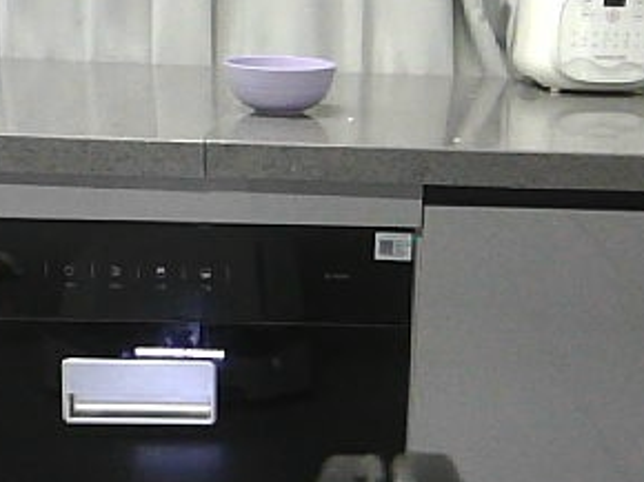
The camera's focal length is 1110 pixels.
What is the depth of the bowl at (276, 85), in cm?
126.5
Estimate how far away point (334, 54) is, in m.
1.749
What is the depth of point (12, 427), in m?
1.217
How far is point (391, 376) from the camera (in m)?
1.221
